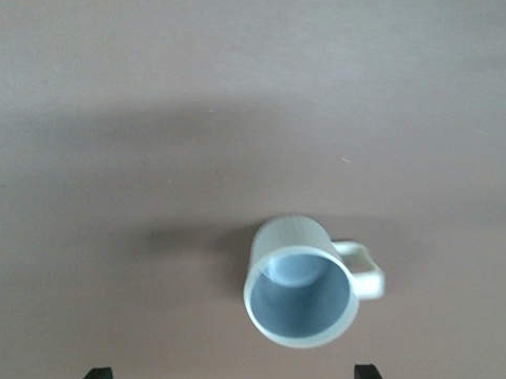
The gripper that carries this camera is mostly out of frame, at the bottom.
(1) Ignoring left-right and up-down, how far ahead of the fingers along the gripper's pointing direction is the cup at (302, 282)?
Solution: 23.5 cm
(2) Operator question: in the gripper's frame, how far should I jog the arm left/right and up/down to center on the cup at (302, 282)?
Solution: right 5.2 cm / down 2.6 cm
